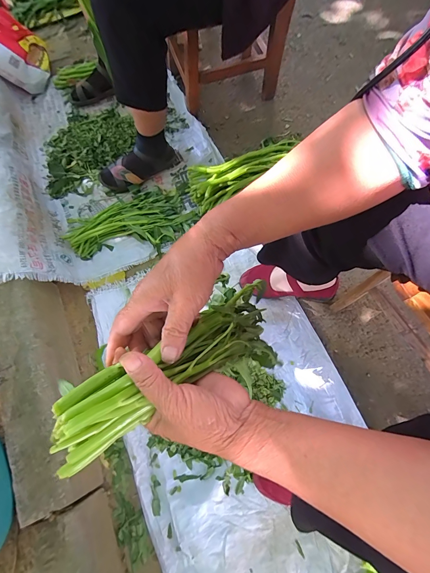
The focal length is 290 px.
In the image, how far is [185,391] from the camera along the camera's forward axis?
0.24 metres

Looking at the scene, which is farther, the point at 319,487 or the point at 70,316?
the point at 70,316

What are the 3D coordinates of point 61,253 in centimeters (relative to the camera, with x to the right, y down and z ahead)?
(-40.6, -8.9, 77.9)

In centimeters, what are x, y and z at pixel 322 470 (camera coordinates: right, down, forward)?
(7.8, 13.3, 21.3)

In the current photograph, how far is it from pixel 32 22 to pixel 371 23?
4.376ft

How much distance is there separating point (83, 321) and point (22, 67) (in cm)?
89.0

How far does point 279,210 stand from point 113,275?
0.61 m

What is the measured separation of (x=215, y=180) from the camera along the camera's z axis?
77.7cm

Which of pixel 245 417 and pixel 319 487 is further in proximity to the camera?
pixel 245 417

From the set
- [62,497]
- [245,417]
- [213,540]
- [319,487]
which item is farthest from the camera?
[213,540]

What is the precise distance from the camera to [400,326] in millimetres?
617

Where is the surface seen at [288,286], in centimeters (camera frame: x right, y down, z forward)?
(17.7, 0.0, 70.5)

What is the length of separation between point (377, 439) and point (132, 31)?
31.68 inches

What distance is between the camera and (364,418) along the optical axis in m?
0.65

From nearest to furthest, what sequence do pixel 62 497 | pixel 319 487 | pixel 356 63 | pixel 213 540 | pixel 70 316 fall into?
pixel 319 487 → pixel 62 497 → pixel 213 540 → pixel 70 316 → pixel 356 63

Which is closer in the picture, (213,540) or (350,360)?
(213,540)

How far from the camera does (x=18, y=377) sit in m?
0.58

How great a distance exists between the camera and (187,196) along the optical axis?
87.5cm

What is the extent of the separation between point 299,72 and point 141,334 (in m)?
1.17

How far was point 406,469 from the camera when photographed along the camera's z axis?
0.20 metres

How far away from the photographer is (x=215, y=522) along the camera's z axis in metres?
0.59

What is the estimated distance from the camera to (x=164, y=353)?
0.844ft

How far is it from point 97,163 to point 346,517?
101.0 cm
